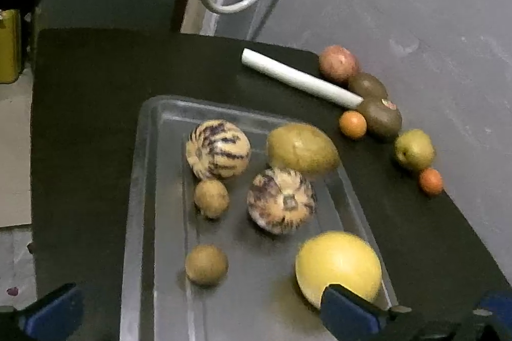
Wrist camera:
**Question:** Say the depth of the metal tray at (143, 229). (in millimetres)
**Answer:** The metal tray at (143, 229) sits about 261 millimetres away.

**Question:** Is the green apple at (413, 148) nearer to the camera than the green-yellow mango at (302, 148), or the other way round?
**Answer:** Looks like the green-yellow mango.

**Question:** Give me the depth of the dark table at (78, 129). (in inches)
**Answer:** Depth: 13.0 inches.

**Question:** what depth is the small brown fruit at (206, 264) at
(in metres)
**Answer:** The camera is 0.236 metres from the small brown fruit at (206, 264).

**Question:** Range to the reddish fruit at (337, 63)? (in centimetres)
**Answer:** Approximately 52.3 centimetres.

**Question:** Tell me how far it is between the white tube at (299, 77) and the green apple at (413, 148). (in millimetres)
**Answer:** I get 181 millimetres.

